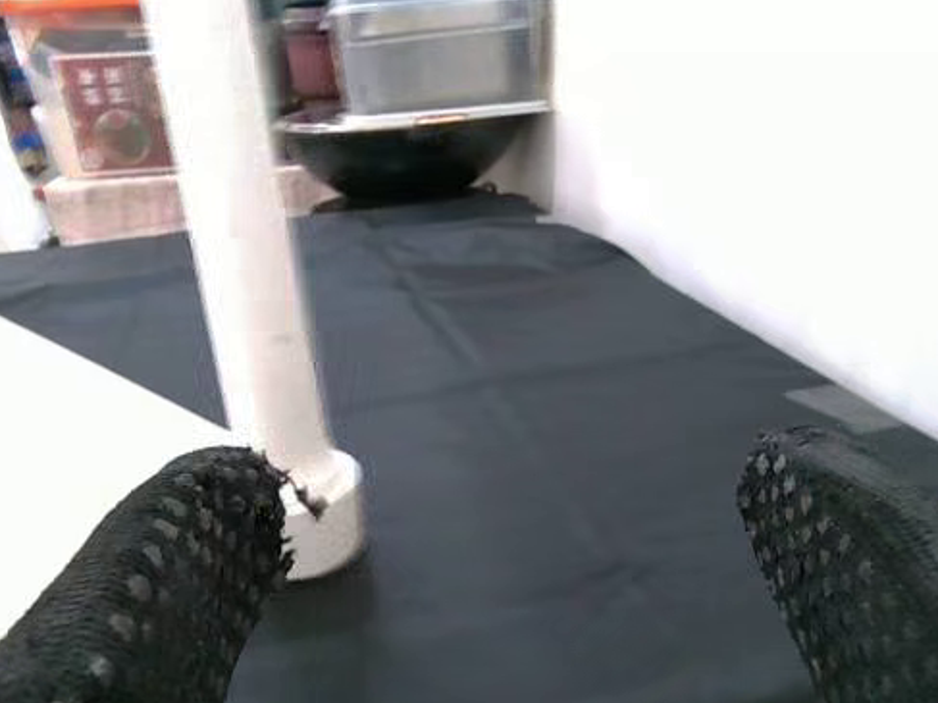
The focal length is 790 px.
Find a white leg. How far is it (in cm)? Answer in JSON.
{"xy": [210, 78], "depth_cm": 22.8}
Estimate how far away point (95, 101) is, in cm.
125.4
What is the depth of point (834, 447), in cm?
8.7
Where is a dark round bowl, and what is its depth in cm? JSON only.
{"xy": [432, 160], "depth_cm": 102.5}
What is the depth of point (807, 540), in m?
0.085
